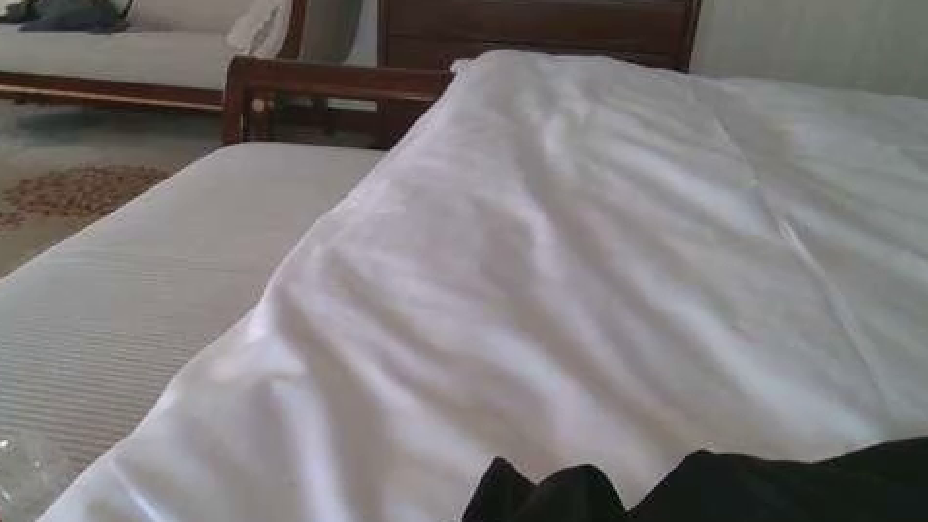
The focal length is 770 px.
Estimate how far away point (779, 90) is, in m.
1.212
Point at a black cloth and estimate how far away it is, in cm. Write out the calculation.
Pixel: (74, 8)
Edges: (9, 5), (115, 8)
Apparent size = sqrt((115 - 9)^2 + (8 - 5)^2) = 106 px
True size: about 44.1 cm
Depth = focal length * true size / apparent size = 770 * 44.1 / 106 = 320.3 cm
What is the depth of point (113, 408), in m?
0.675
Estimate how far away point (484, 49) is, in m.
2.851
